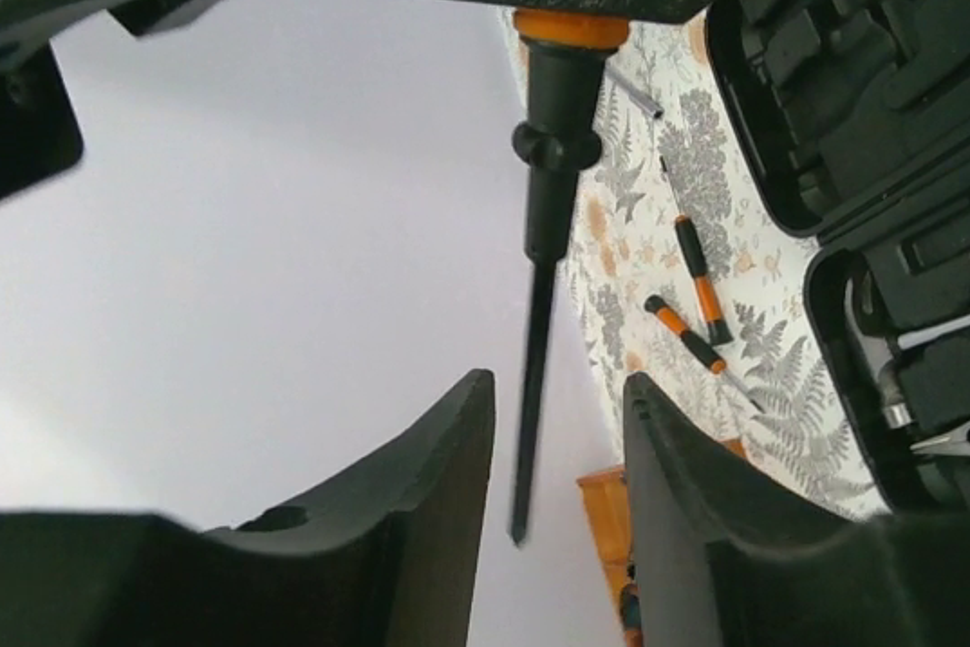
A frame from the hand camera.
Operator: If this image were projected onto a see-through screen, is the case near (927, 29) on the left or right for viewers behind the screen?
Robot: Left.
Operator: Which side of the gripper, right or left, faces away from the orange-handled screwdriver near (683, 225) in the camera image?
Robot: Left.
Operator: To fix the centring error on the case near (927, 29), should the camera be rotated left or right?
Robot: Right.
